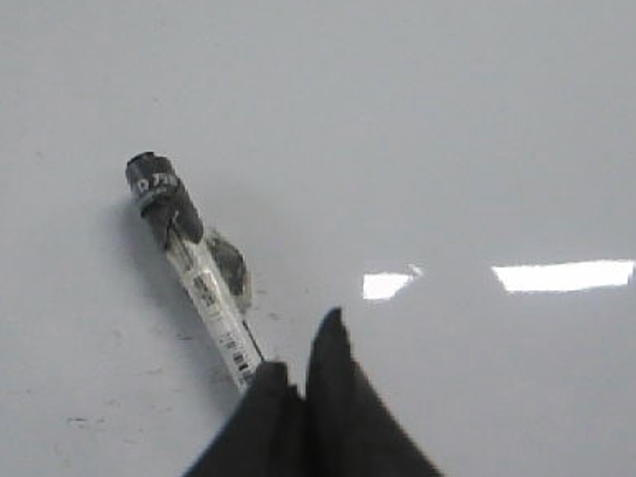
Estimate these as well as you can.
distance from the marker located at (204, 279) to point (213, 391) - 5.3 centimeters
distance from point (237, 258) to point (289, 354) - 4.7 centimeters
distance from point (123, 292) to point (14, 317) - 4.7 centimeters
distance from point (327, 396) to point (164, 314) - 25.1 centimeters
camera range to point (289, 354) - 34.8 centimeters
